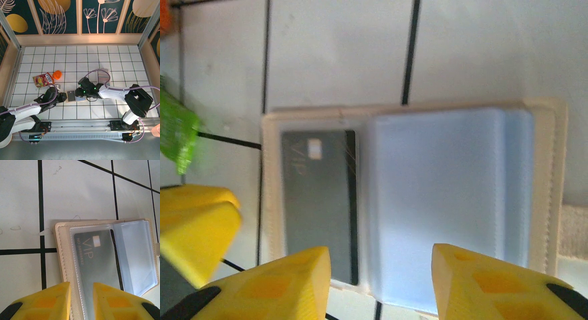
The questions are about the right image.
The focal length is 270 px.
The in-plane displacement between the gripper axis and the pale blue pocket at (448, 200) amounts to 0.031 m right and 0.005 m up.
